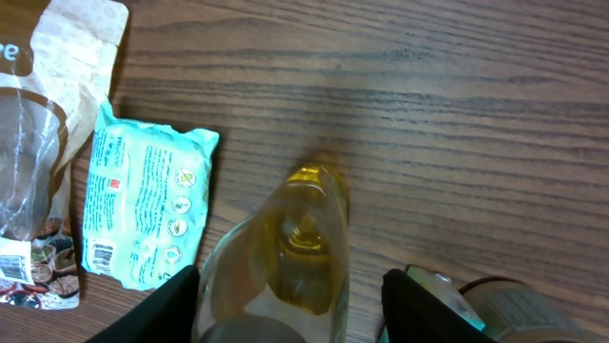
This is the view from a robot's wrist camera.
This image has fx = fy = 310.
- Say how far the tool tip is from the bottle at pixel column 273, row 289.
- about 1.2 inches
